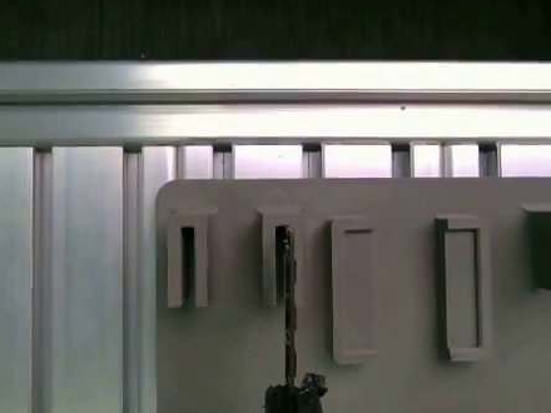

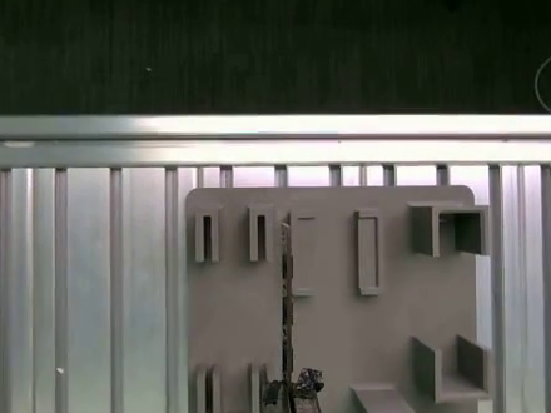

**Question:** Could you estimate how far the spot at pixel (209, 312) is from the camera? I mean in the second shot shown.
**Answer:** The camera is 35.0 cm from the spot at pixel (209, 312).

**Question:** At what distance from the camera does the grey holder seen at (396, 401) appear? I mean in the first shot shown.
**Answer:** About 21.4 cm.

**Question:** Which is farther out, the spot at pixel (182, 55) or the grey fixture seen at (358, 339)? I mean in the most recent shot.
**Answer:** I'd go with the spot at pixel (182, 55).

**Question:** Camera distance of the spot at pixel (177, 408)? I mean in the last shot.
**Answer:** It's about 35.5 cm away.

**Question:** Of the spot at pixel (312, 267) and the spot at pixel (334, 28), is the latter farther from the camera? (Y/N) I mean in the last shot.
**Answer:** Y

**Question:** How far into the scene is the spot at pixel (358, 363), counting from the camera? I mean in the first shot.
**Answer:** Maybe 20.2 cm.

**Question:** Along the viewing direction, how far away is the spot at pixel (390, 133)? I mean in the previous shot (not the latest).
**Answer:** Depth: 22.1 cm.

